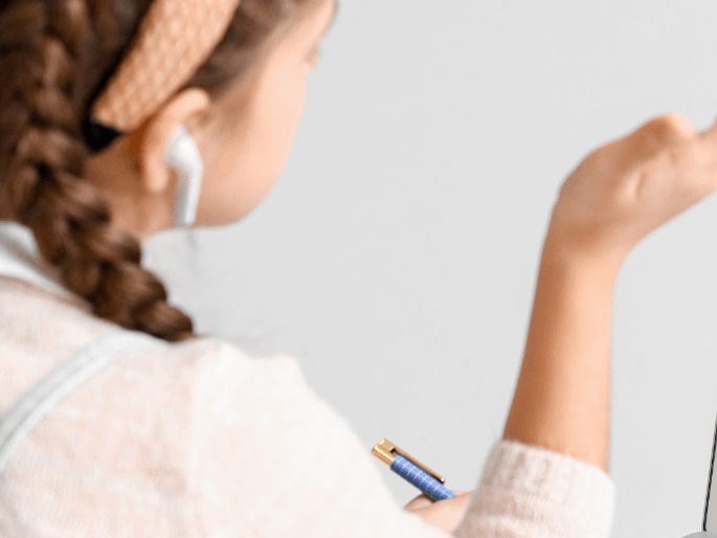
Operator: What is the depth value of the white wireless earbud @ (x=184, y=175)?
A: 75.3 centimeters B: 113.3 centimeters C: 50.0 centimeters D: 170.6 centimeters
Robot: A
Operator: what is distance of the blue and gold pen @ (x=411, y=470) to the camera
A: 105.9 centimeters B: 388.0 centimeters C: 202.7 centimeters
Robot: A
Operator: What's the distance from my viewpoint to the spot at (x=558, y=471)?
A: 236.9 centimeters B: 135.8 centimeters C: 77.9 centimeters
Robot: C
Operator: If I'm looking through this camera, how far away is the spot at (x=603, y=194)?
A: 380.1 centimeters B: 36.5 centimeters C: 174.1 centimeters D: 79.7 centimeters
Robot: D
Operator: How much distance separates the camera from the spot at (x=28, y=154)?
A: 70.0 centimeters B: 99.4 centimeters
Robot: A
